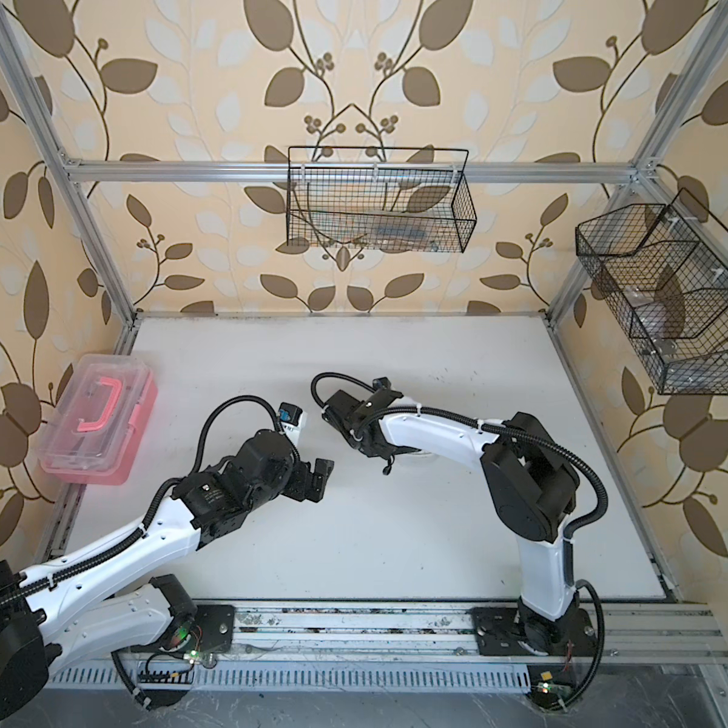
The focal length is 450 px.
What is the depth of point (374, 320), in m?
1.237
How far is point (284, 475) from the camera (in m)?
0.606
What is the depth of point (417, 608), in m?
0.783
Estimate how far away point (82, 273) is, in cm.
105.0
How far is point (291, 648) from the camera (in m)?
0.740
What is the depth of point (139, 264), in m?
1.139
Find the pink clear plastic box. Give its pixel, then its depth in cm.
(98, 433), 88.3 cm
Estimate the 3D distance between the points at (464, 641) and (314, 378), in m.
0.508
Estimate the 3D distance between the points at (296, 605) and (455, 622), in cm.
27.4
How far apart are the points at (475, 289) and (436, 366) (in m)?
0.258
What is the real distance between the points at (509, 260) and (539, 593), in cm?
77.6
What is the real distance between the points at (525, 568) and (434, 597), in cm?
23.9
